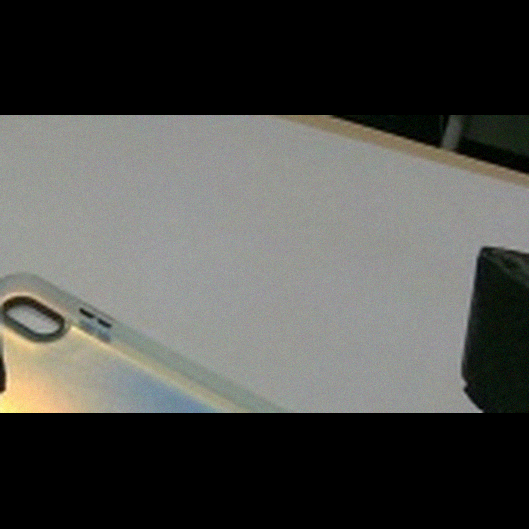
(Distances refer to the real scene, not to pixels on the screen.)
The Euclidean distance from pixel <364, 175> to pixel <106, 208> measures 178 millimeters.
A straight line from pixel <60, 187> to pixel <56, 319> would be 124 millimeters long.
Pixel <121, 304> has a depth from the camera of 288 millimeters.
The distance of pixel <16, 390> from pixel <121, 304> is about 67 millimeters.
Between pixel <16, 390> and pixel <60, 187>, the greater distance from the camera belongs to pixel <60, 187>.
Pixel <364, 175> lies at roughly 447 millimeters from the camera.
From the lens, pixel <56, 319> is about 270 millimeters away.
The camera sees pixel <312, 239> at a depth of 362 millimeters.
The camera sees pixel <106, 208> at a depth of 355 millimeters.
